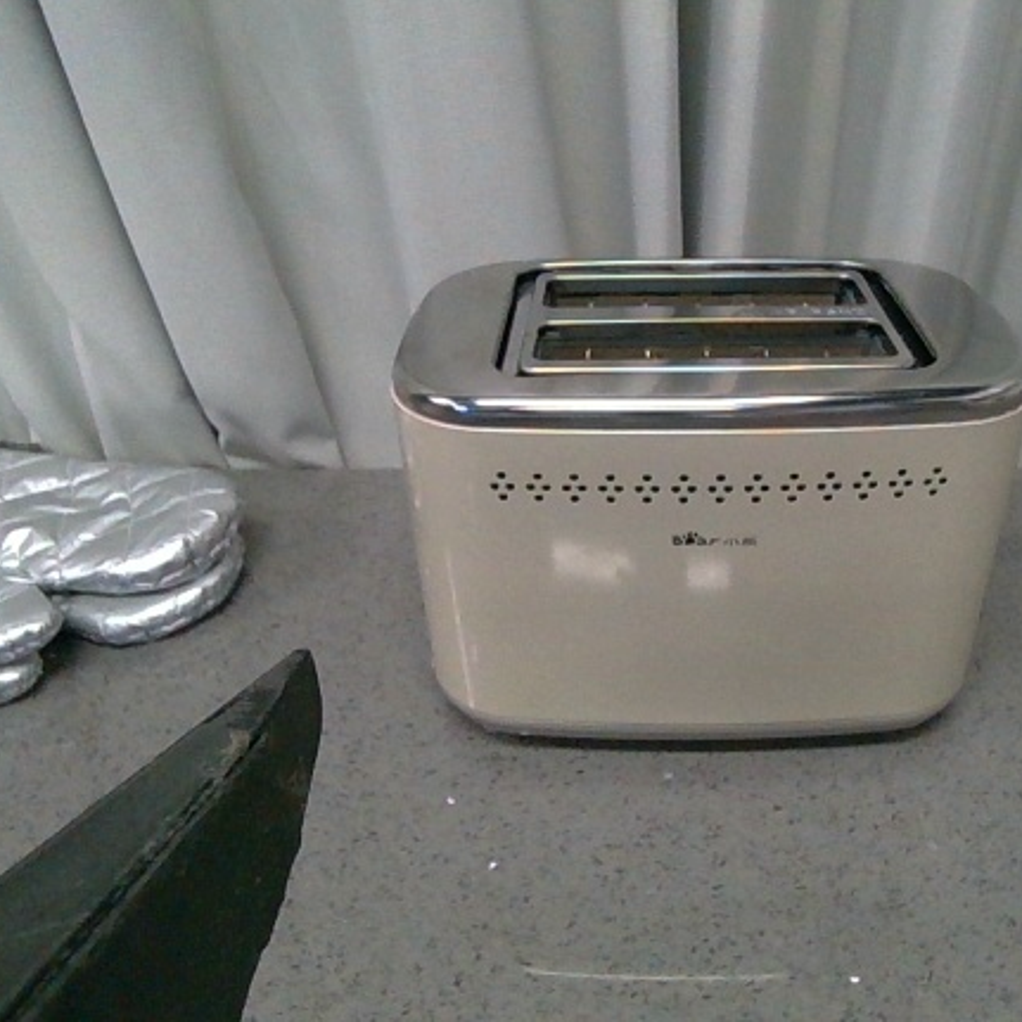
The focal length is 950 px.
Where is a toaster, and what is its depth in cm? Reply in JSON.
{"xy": [710, 487], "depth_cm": 34.7}
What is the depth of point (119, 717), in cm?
45.1
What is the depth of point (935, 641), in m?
0.39
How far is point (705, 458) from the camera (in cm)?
33.7
